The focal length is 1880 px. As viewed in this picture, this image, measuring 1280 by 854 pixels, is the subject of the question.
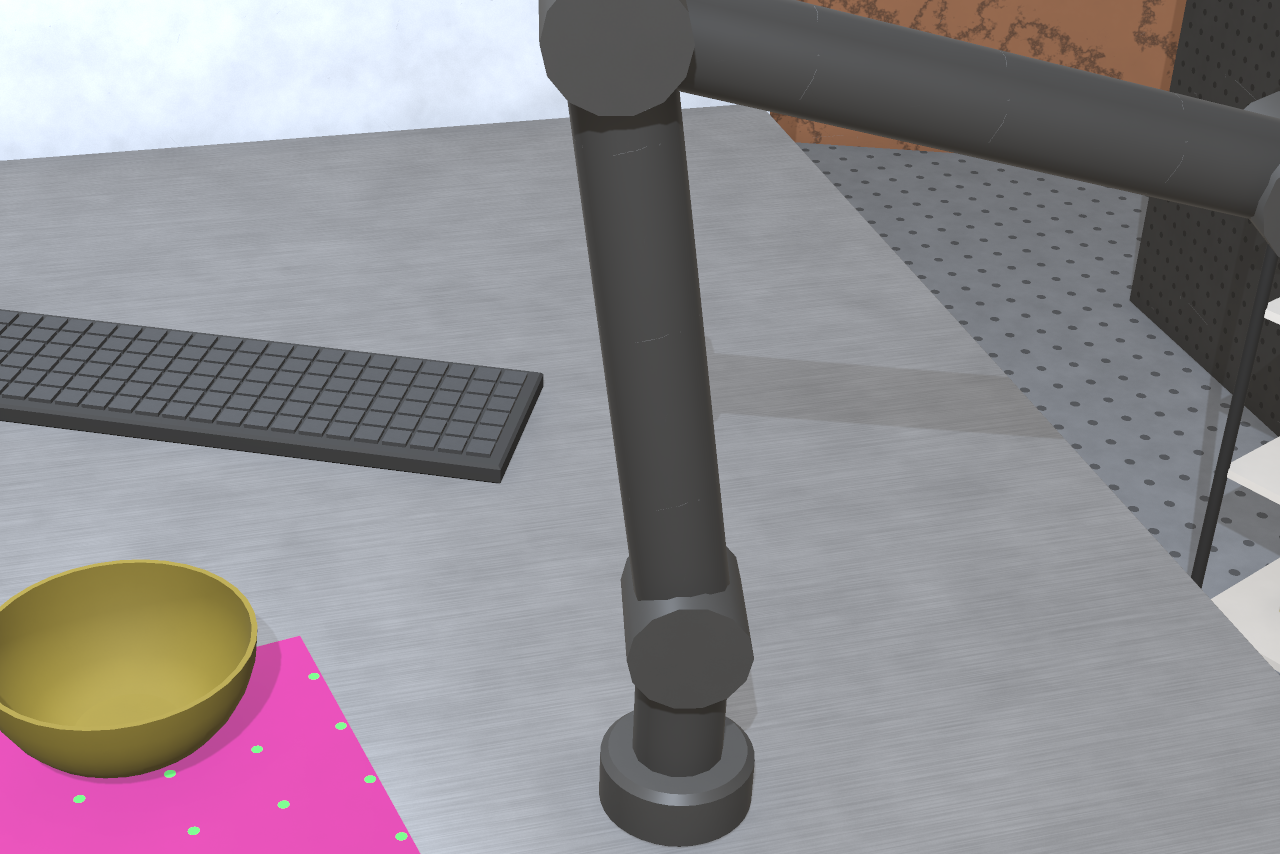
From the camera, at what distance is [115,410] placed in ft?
4.147

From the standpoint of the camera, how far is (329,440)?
1.243 m

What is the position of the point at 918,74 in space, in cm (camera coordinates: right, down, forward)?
(11.5, -14.6, 77.7)

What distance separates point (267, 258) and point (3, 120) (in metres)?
0.313

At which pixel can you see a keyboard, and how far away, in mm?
[264,396], 1284 mm

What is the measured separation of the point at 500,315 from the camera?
4.697ft

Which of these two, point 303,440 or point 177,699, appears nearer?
point 177,699

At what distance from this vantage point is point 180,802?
96.1 cm

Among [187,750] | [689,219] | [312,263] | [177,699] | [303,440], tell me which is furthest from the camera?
[312,263]

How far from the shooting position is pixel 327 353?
1337 mm

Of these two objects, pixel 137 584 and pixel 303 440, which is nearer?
pixel 137 584

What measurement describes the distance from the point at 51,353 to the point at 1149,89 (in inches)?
32.06

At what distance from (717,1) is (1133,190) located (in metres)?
0.216

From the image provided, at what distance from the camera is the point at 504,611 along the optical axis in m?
1.113

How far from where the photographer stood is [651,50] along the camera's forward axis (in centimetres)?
73.5

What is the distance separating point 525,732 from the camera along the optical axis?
102.0 cm

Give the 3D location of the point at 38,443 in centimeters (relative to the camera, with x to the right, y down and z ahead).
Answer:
(-40.0, 1.1, 125.3)

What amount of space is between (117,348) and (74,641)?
355 millimetres
